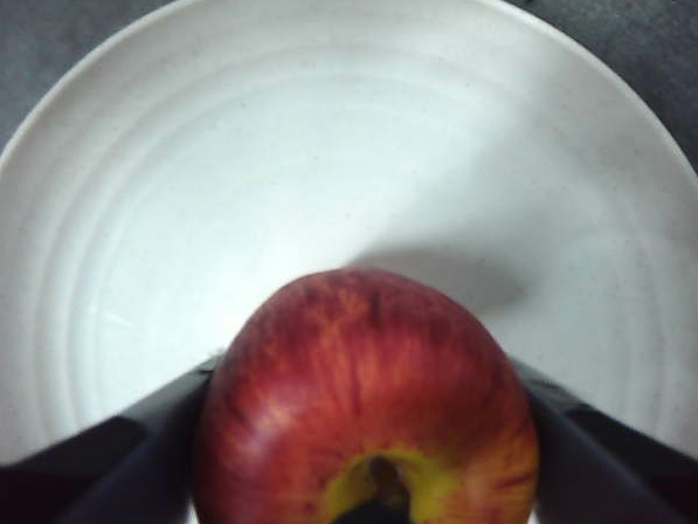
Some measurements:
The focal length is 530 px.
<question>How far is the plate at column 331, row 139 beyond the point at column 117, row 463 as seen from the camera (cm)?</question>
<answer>6.3 cm</answer>
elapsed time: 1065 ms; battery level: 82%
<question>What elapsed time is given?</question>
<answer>1065 ms</answer>
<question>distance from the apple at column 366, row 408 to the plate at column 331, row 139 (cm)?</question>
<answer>8.5 cm</answer>
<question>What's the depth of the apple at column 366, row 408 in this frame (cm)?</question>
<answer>8.3 cm</answer>
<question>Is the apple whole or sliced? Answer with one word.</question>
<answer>Whole</answer>
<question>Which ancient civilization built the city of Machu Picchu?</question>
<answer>The Inca civilization built Machu Picchu.</answer>
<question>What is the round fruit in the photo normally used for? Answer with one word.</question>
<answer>Eating</answer>
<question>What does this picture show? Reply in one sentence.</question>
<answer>A red and yellow apple is held between dark gripper fingers above a pale round plate on a dark grey surface.</answer>
